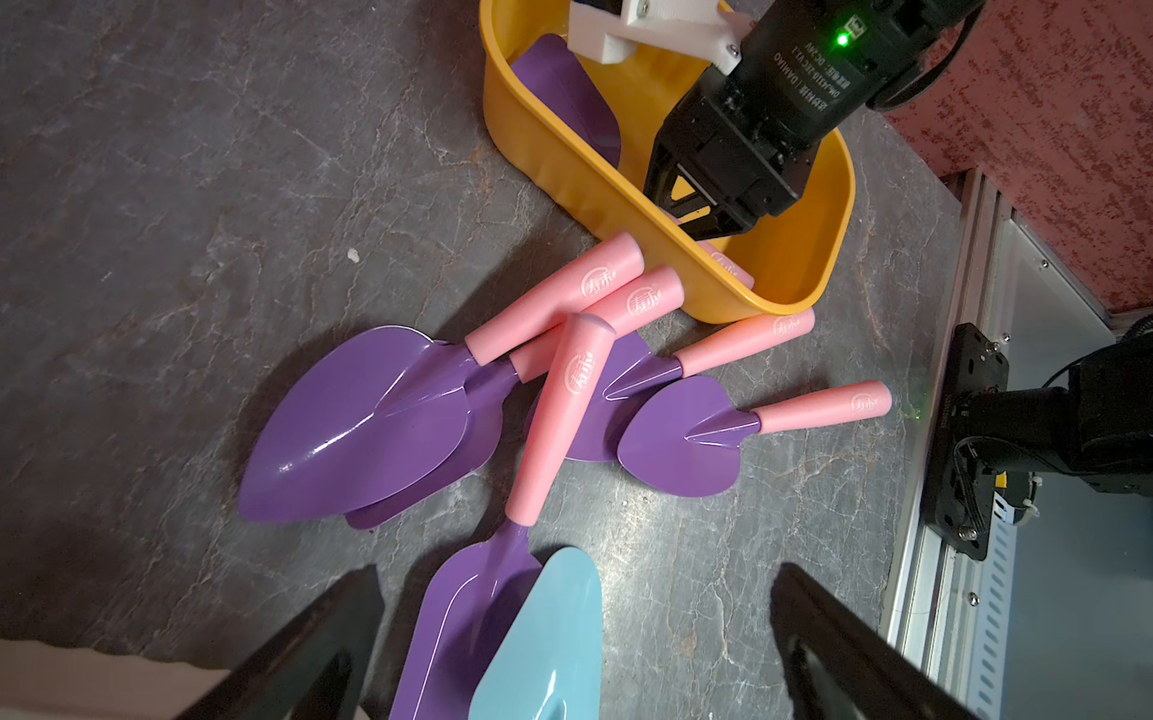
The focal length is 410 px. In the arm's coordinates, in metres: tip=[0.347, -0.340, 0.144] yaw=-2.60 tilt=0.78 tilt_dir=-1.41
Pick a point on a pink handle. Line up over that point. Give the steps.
Pink handle: at (610, 263)
Spot straight below the gripper: (486, 516)
Gap right in the picture ~ 0.051 m
Gap up in the picture ~ 0.121 m
Picture right, in the arm's axes = (cos(yaw), sin(yaw)) = (cos(-2.60), sin(-2.60)) = (-0.857, -0.516)
Picture up, in the arm's axes = (-sin(yaw), cos(yaw)) = (0.516, -0.857)
Move = gap right * picture right + gap up * picture up = 0.051 * (-0.857, -0.516) + 0.121 * (0.516, -0.857) = (0.019, -0.130) m
Goal = tip + move = (0.347, -0.340) + (0.019, -0.130) = (0.366, -0.470) m
Length of the move = sqrt(0.019**2 + (-0.130)**2) = 0.131 m
Lined up before moving (within 0.02 m)? 0.131 >= 0.02, so no
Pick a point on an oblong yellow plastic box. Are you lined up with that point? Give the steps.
Oblong yellow plastic box: at (786, 251)
Spot straight below the gripper: (486, 516)
Gap right in the picture ~ 0.199 m
Gap up in the picture ~ 0.164 m
Picture right, in the arm's axes = (cos(yaw), sin(yaw)) = (cos(-2.60), sin(-2.60)) = (-0.857, -0.516)
Picture up, in the arm's axes = (-sin(yaw), cos(yaw)) = (0.516, -0.857)
Move = gap right * picture right + gap up * picture up = 0.199 * (-0.857, -0.516) + 0.164 * (0.516, -0.857) = (-0.086, -0.243) m
Goal = tip + move = (0.347, -0.340) + (-0.086, -0.243) = (0.261, -0.583) m
Length of the move = sqrt((-0.086)**2 + (-0.243)**2) = 0.258 m
Lined up (within 0.02 m)? 0.258 >= 0.02, so no
